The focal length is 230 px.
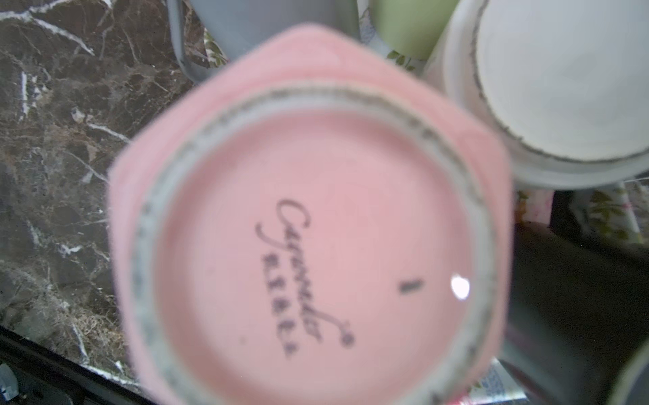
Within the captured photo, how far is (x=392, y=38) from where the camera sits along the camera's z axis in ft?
0.474

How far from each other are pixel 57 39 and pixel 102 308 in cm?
24.6

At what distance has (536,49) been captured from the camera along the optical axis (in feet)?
0.233

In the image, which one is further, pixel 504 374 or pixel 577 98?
pixel 504 374

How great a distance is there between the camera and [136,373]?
21.7 centimetres

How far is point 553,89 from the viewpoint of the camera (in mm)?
71

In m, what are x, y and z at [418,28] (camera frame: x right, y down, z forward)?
(0.052, -0.089, 0.125)

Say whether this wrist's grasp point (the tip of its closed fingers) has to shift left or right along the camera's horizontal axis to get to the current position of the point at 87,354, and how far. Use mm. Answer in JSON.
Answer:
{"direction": "left", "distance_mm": 239}

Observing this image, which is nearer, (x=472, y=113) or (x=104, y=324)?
(x=472, y=113)

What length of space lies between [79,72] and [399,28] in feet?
0.942

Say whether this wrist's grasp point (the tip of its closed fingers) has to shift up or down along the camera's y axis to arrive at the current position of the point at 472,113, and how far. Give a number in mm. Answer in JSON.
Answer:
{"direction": "up", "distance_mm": 79}

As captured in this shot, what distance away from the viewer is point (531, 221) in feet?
0.466

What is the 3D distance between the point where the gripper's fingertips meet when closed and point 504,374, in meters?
0.150

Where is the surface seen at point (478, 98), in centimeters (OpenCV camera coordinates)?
(5.1, -3.2, 7.5)

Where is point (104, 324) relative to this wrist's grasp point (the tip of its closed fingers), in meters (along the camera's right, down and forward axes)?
(-0.215, 0.063, 0.128)

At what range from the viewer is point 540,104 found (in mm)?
72

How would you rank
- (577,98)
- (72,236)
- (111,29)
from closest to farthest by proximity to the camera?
(577,98) < (111,29) < (72,236)

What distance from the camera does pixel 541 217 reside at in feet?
0.468

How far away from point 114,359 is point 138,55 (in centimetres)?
27.1

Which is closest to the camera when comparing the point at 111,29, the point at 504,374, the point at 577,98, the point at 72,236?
the point at 577,98

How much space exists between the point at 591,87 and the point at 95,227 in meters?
0.343

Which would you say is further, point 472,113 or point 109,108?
point 109,108

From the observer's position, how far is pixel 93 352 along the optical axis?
8.92 inches

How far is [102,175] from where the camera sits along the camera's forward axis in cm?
21.3

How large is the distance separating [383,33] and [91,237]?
1.006 ft

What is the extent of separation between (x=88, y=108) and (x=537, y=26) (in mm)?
324

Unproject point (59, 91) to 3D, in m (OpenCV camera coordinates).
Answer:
(-0.257, -0.099, 0.219)
